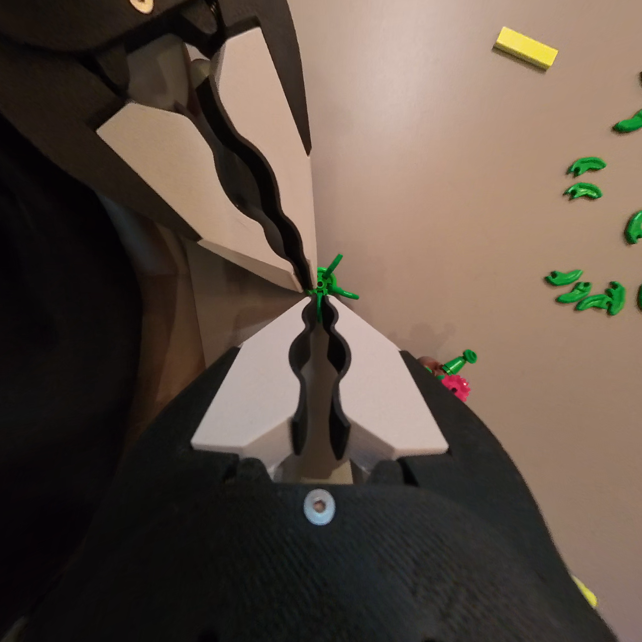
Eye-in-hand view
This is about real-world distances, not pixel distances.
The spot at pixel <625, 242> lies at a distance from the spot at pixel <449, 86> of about 5.2 inches.
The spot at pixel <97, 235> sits 6.3 inches from the camera.
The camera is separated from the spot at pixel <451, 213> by 6.1 inches.
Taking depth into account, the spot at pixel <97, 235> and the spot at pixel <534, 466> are 11.9 inches apart.
